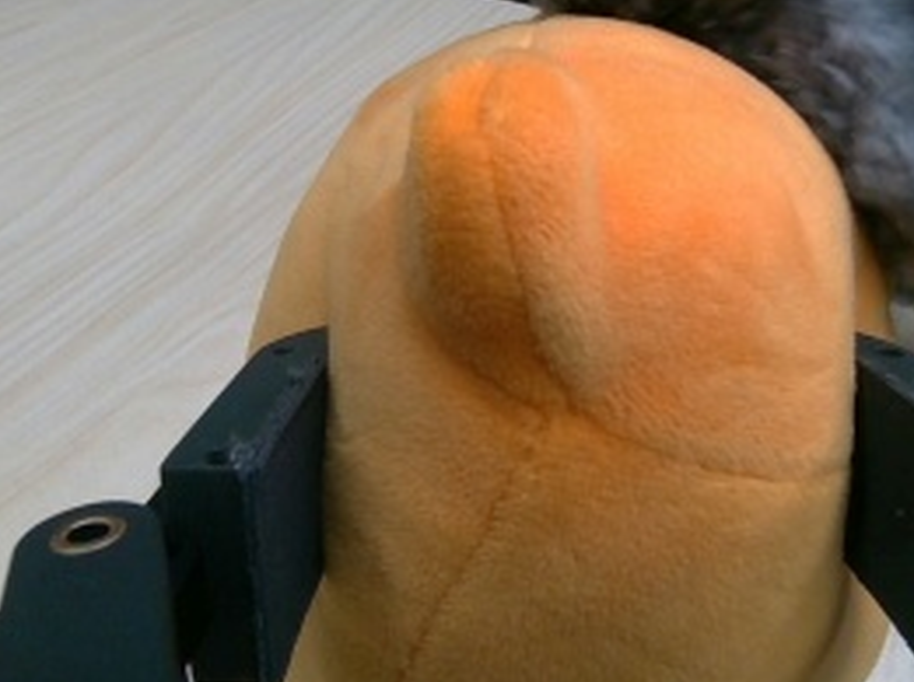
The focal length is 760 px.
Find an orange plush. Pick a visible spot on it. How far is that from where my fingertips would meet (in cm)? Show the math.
Where the fingertips would meet: pixel (576, 372), depth: about 11.2 cm
Orange plush: pixel (576, 264), depth: about 6.9 cm
Forward = object depth - fingertip depth = 6.9 - 11.2 = -4.3 cm
Right of the fingertips: about -0.4 cm
Down from the fingertips: about -1.2 cm
Straight-line distance = sqrt(forward^2 + right^2 + down^2) = sqrt((-4.3)^2 + (-0.4)^2 + (-1.2)^2) = 4.5 cm
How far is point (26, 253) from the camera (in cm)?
25.2
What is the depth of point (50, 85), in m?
0.339
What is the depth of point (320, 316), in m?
0.096
